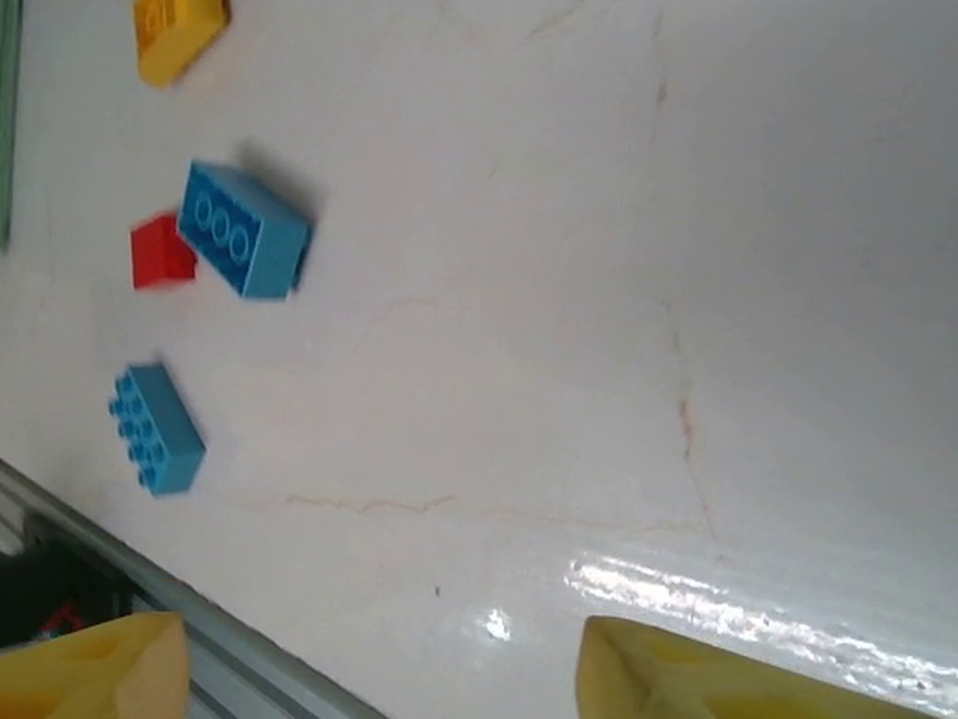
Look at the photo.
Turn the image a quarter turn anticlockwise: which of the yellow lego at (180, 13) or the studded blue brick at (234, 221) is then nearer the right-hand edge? the studded blue brick
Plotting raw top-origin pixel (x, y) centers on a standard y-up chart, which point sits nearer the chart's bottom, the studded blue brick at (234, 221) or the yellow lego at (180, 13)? the yellow lego
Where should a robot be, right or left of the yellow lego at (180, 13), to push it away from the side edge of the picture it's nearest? left
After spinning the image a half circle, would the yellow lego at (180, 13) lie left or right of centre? right
